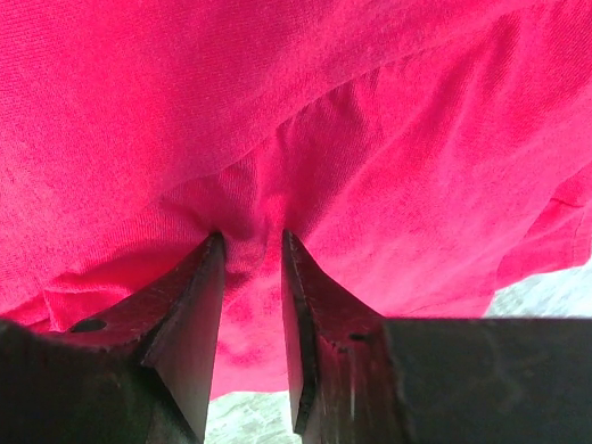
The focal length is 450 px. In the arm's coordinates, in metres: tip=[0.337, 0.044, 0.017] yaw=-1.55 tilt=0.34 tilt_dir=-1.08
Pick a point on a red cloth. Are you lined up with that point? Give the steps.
Red cloth: pixel (393, 89)
Going straight down, the gripper lands at: (251, 244)
Offset right in the picture ~ 0.043 m
Offset up in the picture ~ 0.051 m
Picture right, in the arm's axes = (cos(yaw), sin(yaw)) = (cos(-1.55), sin(-1.55)) = (0.021, -1.000)
Picture up, in the arm's axes = (-sin(yaw), cos(yaw)) = (1.000, 0.021)
Move = offset right * picture right + offset up * picture up = 0.043 * (0.021, -1.000) + 0.051 * (1.000, 0.021) = (0.052, -0.042) m
Target = tip + move = (0.337, 0.044) + (0.052, -0.042) = (0.389, 0.002) m
Length of the move = sqrt(0.052**2 + (-0.042)**2) = 0.067 m
Lined up (within 0.02 m)? 0.067 >= 0.02, so no
